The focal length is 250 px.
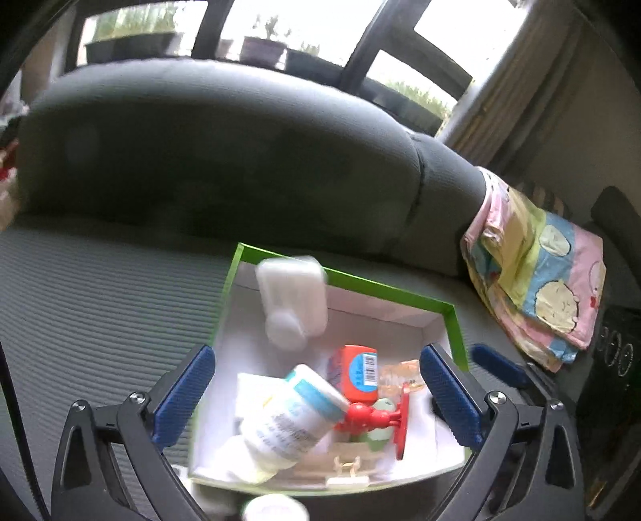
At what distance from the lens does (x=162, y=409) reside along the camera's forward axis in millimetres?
61

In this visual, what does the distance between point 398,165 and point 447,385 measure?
372 mm

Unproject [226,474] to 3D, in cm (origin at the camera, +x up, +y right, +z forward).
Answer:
(-15.0, -6.9, 12.9)

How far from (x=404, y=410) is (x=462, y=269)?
42.7 centimetres

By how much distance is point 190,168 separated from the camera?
283 millimetres

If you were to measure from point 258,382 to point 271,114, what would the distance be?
12.67 inches

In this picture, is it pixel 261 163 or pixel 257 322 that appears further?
pixel 261 163

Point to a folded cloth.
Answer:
(537,281)

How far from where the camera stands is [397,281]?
1.367 ft

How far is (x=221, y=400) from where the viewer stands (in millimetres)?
198

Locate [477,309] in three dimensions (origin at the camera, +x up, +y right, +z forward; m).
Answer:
(-0.081, 0.360, 0.470)

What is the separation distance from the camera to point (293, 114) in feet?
0.950

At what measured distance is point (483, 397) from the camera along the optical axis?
2.60 inches

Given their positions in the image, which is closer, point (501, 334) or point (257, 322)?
point (257, 322)

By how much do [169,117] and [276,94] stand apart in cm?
15.4

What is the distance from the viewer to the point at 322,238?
41.1 cm

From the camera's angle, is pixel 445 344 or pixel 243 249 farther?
pixel 445 344

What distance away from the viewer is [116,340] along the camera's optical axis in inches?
7.12
